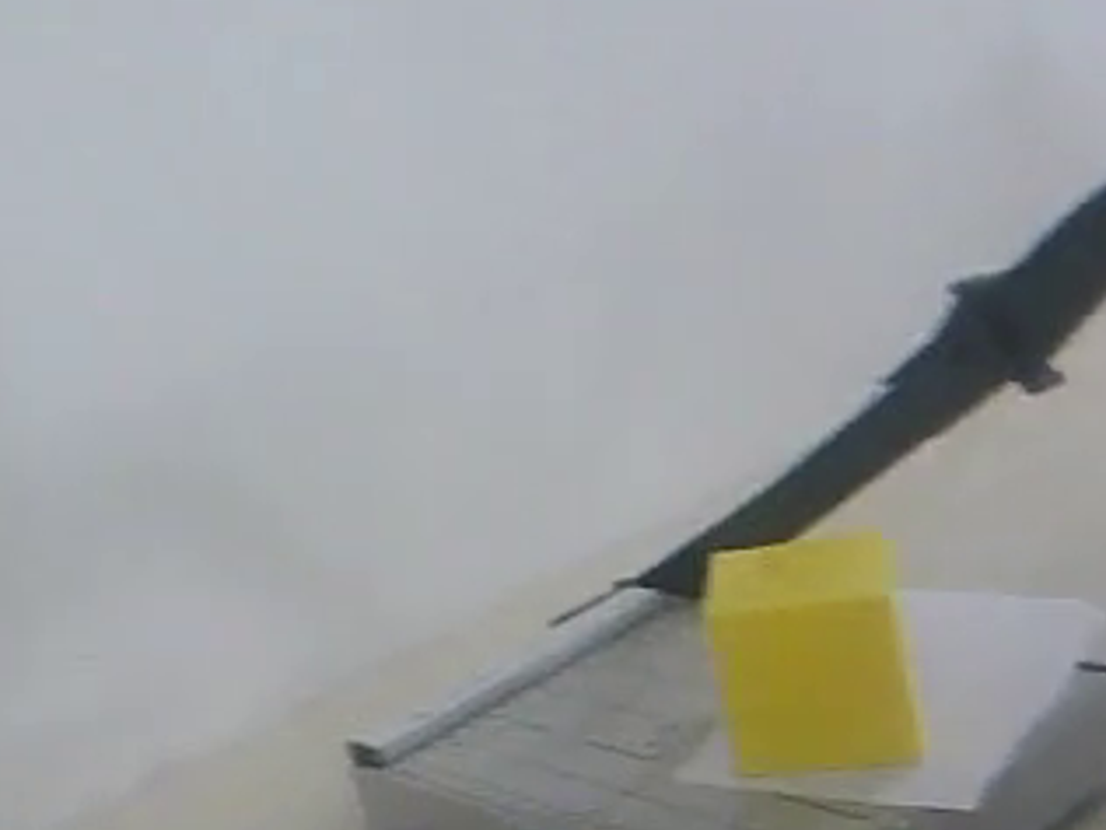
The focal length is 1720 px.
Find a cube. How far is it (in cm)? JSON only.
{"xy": [806, 625], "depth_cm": 55.1}
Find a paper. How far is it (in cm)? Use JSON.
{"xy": [992, 653], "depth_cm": 62.3}
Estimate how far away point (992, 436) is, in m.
0.958
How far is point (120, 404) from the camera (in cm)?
73.3
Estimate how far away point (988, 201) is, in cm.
107.3
